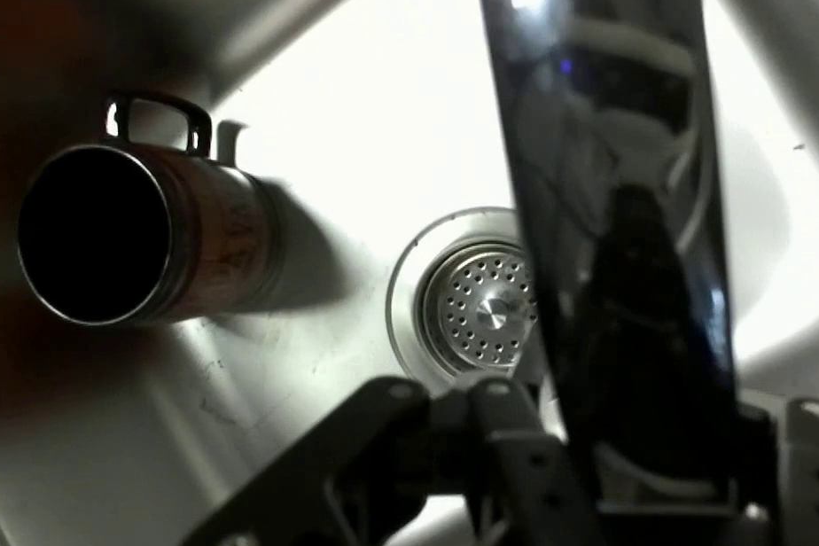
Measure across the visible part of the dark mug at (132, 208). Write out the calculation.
Actual span ~ 13.1 cm
Endpoints: (20, 213), (271, 203)
Span in the image = sqrt((271 - 20)**2 + (213 - 203)**2) = 251 px
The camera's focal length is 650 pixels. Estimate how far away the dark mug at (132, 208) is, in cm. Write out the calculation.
Depth = focal length * actual span / span in the image = 650 * 13.1 / 251 = 33.9 cm
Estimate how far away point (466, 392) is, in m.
0.13
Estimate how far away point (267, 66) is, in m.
0.41
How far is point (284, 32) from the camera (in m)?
0.40
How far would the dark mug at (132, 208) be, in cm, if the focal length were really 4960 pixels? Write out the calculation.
Depth = focal length * actual span / span in the image = 4960 * 13.1 / 251 = 258.9 cm
